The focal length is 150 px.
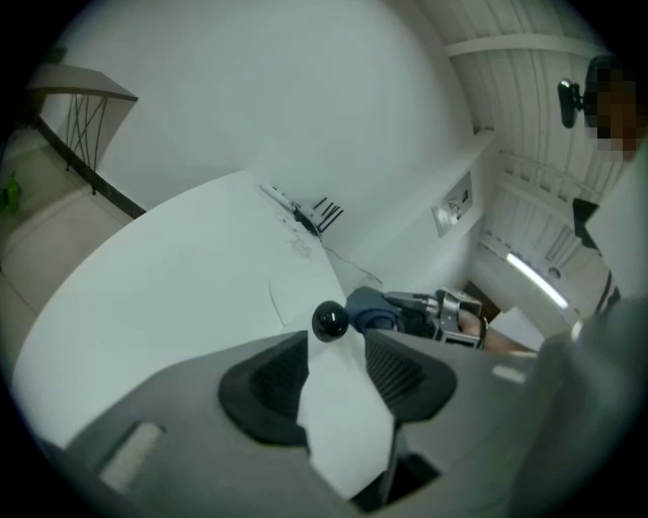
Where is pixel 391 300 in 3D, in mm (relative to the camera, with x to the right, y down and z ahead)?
(115, 80, 265)

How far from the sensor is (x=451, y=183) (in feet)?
3.257

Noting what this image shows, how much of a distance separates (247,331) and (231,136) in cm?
102.7

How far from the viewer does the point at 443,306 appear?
0.681ft

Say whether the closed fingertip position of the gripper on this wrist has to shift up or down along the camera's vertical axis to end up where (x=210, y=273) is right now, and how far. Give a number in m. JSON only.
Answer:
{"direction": "up", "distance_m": 0.027}

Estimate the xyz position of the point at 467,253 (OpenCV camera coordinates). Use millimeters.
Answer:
(2486, -74, 2199)

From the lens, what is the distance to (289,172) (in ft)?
2.881

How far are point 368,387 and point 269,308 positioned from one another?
277 millimetres

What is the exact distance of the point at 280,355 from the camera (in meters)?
0.068

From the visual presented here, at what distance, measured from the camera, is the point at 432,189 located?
107.7 centimetres

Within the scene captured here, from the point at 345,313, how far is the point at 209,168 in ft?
3.567

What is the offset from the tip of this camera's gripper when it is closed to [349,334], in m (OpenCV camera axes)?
(0.050, 0.162, 0.289)

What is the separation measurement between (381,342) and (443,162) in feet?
5.568

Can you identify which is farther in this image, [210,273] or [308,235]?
[308,235]

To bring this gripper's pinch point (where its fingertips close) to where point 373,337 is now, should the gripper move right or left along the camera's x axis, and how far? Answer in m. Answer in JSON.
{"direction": "right", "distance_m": 0.020}

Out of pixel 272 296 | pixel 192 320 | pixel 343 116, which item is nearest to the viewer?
pixel 192 320

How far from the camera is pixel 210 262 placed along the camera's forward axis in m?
0.225

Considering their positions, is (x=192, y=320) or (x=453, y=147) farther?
(x=453, y=147)

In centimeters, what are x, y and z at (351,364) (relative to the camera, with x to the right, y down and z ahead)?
(5.2, 24.4, 30.4)

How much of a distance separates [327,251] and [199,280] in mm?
1004

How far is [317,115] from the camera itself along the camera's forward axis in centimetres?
71.6

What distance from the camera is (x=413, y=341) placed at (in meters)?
0.069

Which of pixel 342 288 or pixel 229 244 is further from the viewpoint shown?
pixel 342 288

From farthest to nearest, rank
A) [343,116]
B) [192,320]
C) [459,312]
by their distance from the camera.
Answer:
1. [343,116]
2. [459,312]
3. [192,320]

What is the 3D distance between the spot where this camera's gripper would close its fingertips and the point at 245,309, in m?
0.186

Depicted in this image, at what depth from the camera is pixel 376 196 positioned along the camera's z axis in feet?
3.652

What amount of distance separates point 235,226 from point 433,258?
188.6cm
